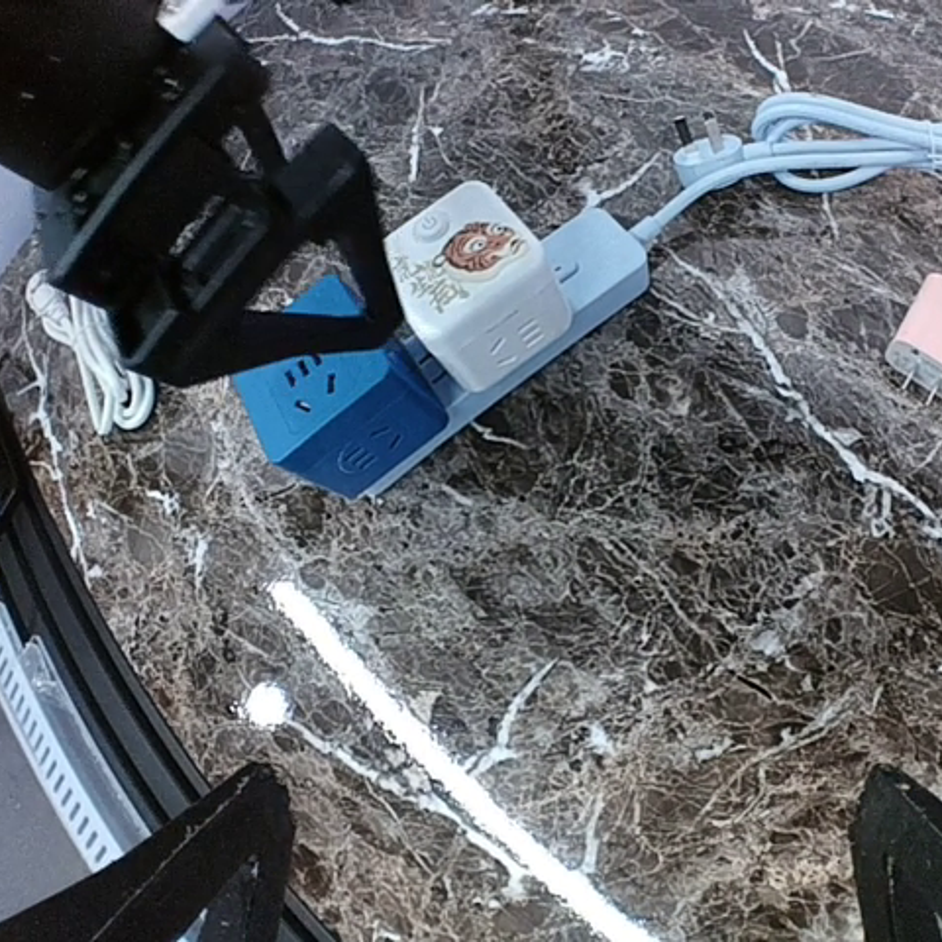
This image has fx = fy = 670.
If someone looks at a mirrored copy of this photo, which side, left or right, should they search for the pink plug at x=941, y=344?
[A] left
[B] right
A
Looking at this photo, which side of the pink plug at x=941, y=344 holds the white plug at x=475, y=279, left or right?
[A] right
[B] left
B
